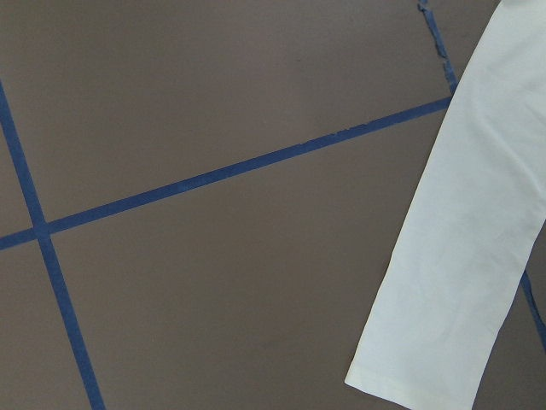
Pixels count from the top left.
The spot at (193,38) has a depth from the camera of 0.355 m.
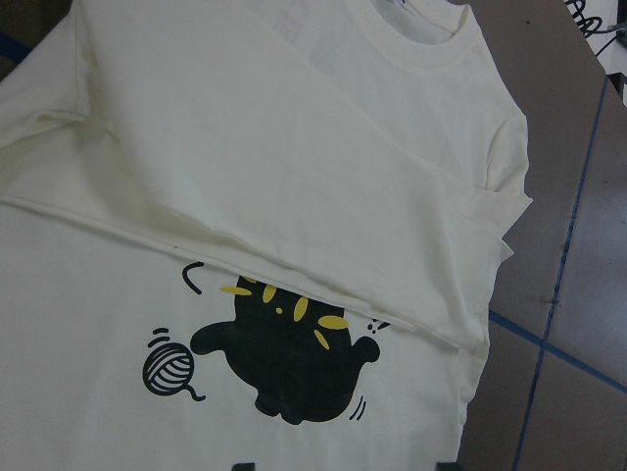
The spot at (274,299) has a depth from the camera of 0.319 m.
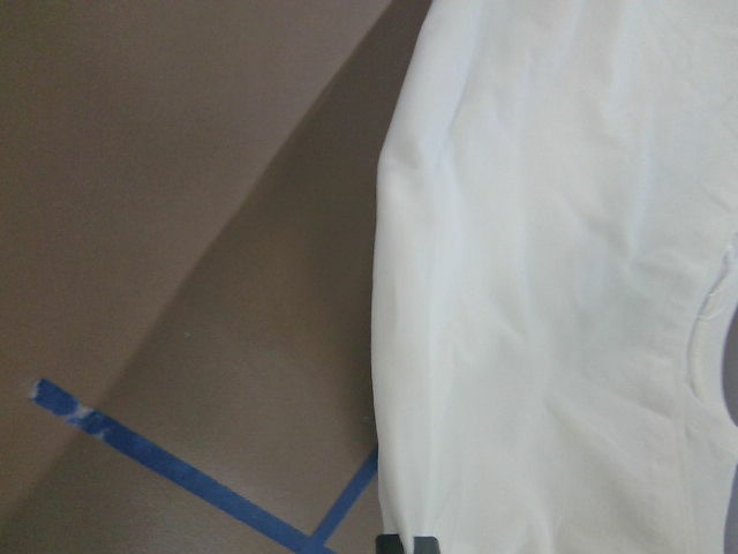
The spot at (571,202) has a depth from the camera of 0.322 m.
